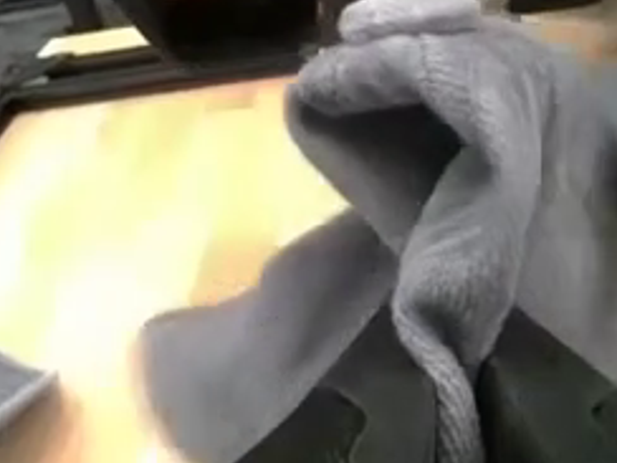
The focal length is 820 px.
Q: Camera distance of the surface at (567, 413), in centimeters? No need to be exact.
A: approximately 7 centimetres
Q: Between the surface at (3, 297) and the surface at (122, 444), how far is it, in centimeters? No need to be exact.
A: approximately 18 centimetres
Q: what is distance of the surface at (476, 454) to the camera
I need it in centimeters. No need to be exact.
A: approximately 7 centimetres
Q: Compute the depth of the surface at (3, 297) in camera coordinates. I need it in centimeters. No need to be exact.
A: approximately 56 centimetres
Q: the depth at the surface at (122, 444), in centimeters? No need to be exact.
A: approximately 44 centimetres
